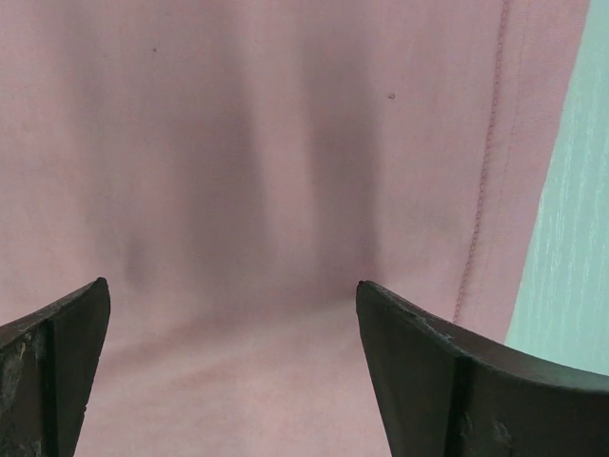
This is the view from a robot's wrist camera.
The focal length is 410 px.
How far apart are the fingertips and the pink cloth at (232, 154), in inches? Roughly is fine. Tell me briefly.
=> Distance from the fingertips to the pink cloth: 2 in.
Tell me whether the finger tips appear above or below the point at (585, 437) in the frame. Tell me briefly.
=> The finger tips appear above the point at (585, 437) in the frame.
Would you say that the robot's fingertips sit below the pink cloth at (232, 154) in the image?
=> Yes.
